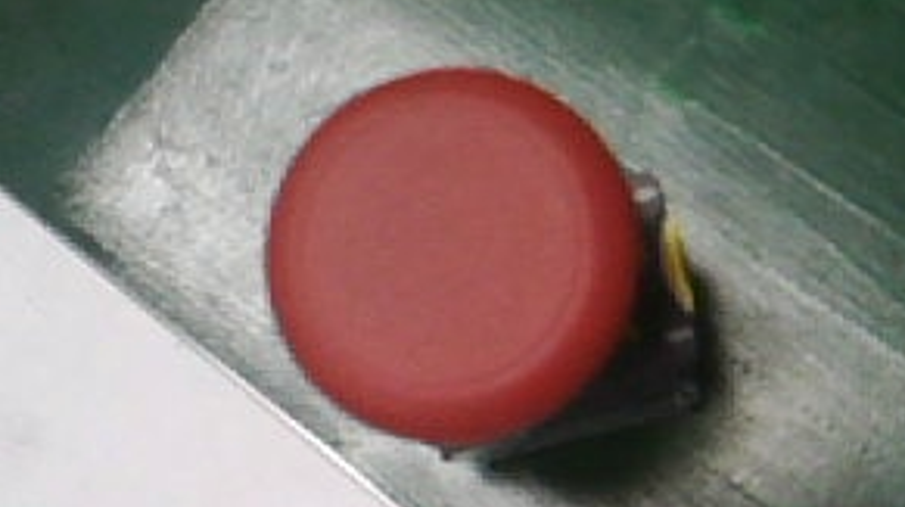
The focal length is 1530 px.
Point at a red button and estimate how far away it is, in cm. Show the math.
Location: (455, 219)
Endpoints: (321, 387), (585, 123)
Span in the image = √((585 - 321)² + (387 - 123)²) = 373 px
Physical span ≈ 3.5 cm
Distance = focal length × physical span / span in the image = 1530 × 3.5 / 373 = 14.4 cm
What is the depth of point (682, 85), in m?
0.228
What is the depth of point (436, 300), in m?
0.141
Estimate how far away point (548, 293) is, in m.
0.140
